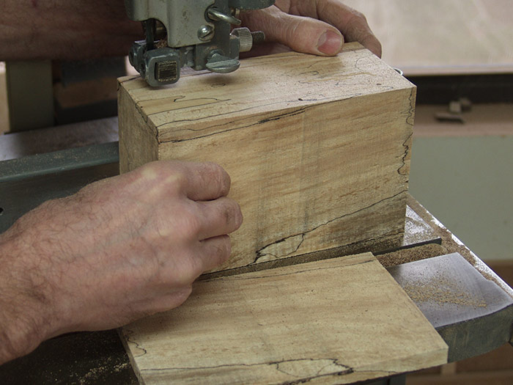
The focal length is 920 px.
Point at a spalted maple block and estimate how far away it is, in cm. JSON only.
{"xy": [287, 147], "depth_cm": 59.4}
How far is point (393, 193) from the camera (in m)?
0.65
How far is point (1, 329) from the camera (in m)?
0.51
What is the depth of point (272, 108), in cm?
58.0
